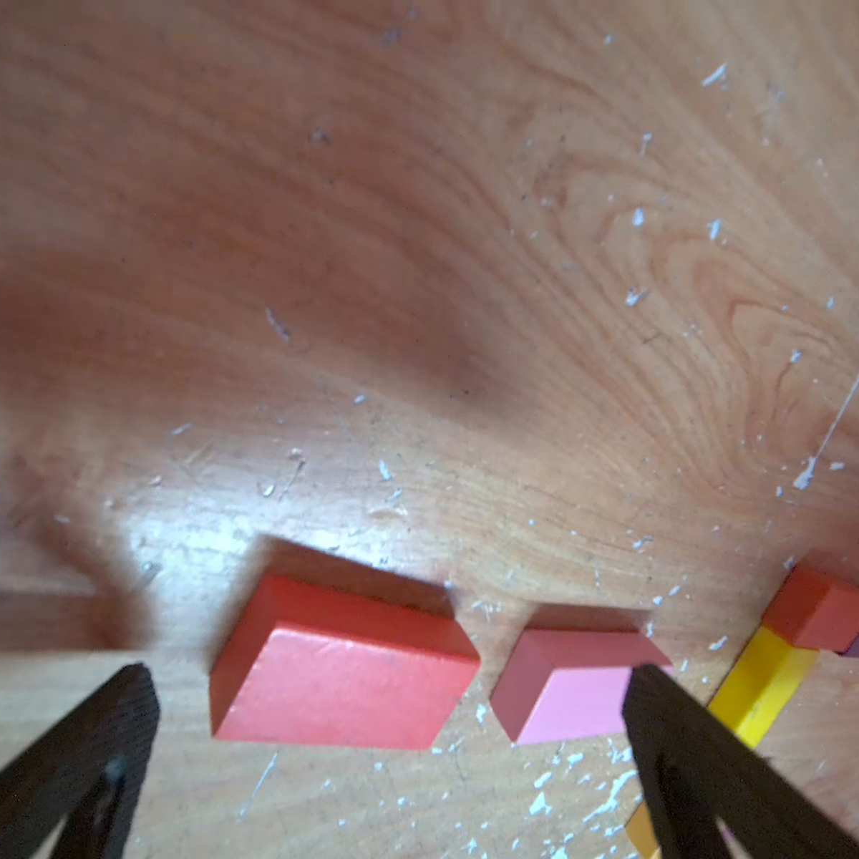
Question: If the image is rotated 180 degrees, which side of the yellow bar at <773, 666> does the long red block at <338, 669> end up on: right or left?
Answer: Right.

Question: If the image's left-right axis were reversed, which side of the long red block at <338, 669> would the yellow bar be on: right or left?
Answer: Left.

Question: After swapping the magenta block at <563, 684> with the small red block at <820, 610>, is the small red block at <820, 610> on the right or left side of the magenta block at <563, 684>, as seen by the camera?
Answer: Left.

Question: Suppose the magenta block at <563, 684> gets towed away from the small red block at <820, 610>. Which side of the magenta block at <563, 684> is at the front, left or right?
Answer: Left.

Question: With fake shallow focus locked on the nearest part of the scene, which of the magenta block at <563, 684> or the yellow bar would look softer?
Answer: The yellow bar.

